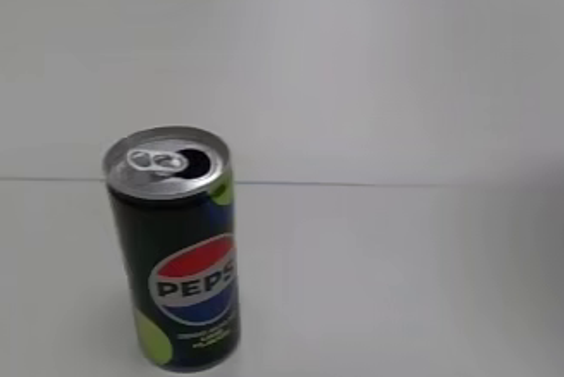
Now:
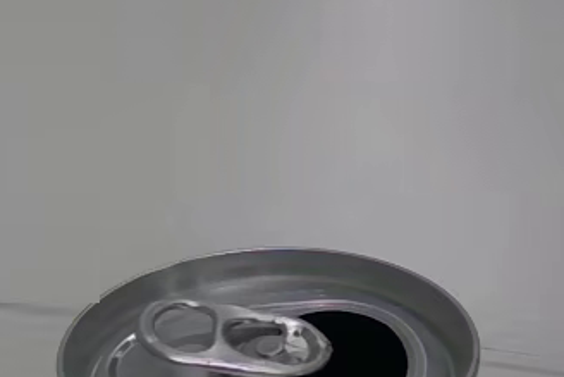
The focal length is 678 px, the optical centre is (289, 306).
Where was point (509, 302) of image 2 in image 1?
[374, 159]
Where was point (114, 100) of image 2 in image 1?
[123, 76]
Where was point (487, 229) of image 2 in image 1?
[362, 126]
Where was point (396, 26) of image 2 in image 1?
[304, 19]
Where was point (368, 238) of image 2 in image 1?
[292, 136]
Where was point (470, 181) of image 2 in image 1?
[352, 103]
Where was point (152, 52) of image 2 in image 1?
[142, 47]
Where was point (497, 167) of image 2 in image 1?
[369, 95]
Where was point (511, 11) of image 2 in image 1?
[382, 4]
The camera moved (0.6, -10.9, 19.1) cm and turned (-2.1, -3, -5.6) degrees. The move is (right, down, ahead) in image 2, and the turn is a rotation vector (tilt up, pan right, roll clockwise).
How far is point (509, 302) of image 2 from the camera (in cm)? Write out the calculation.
Match in image 1: (374, 159)
Lens distortion: small
Corrected for the turn = (374, 159) rotated by (2.1, 3, 5.6) degrees = (427, 142)
Disparity in y = 142 - 302 = -160 px
Pixels from centre = 142 - 306 = -164 px
Depth = (focal length · move down - pixels from centre · move ahead) / disparity = (678 · (-10.9) - (-164) · 19.1) / (-160) = (-7390.2 - (-3132.4)) / (-160) = -4257.8 / (-160) = 26.6 cm
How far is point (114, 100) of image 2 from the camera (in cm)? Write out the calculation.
Match in image 1: (123, 76)
Lens distortion: small
Corrected for the turn = (123, 76) rotated by (2.1, 3, 5.6) degrees = (183, 37)
Disparity in x = 183 - 114 = 69 px
Pixels from centre = 183 - 289 = -106 px
Depth = (focal length · move right - pixels from centre · move ahead) / disparity = (678 · 0.6 - (-106) · 19.1) / 69 = (406.8 - (-2024.6)) / 69 = 2431.4 / 69 = 35.2 cm
